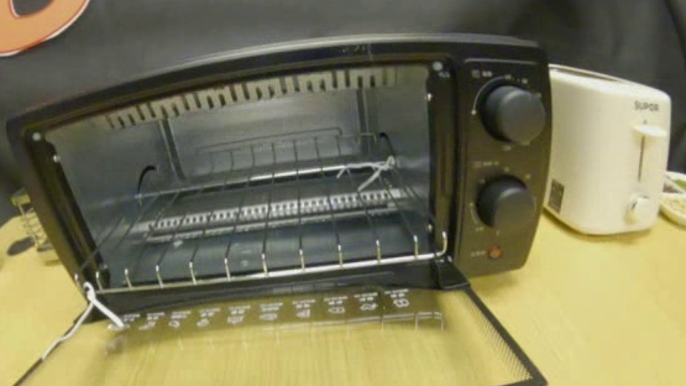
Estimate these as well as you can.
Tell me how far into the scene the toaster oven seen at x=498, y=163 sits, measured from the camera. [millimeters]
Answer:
224 mm
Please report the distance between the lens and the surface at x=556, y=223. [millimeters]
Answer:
372 mm
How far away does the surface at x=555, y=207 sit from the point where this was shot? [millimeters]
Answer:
354 mm
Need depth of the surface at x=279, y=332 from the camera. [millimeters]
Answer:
242 mm
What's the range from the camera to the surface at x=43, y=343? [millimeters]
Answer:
226 mm
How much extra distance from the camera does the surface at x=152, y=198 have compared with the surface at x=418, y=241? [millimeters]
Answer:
106 mm
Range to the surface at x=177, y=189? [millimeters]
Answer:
401 mm
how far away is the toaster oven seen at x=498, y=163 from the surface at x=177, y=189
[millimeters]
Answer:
321 mm
